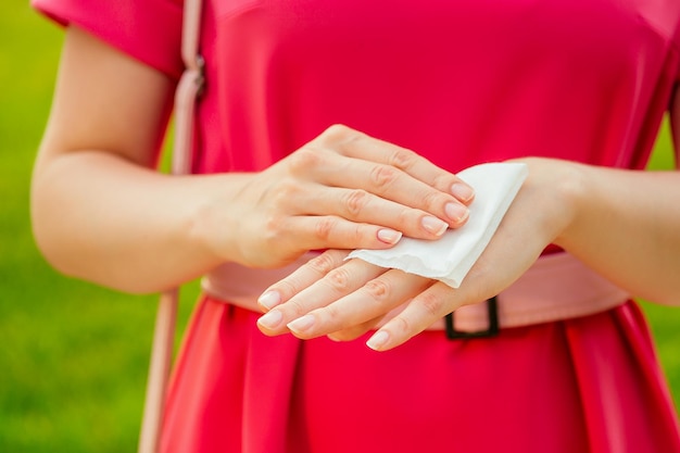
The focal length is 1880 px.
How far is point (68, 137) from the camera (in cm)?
132.1
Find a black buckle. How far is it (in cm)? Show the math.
Position in the image: (480, 332)
Edge pixels: (446, 335), (498, 316)
Span in the image = sqrt((498 - 446)^2 + (335 - 316)^2) = 55 px
Physical span: about 3.6 cm
Depth = focal length * physical span / span in the image = 1880 * 3.6 / 55 = 123.1 cm
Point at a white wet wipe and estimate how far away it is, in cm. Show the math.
Position in the image: (462, 239)
Edge pixels: (401, 269), (527, 170)
Span in the image = sqrt((527 - 401)^2 + (269 - 170)^2) = 160 px
Physical span: about 9.6 cm
Depth = focal length * physical span / span in the image = 1880 * 9.6 / 160 = 112.8 cm
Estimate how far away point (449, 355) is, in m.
1.243
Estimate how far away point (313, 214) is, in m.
1.165
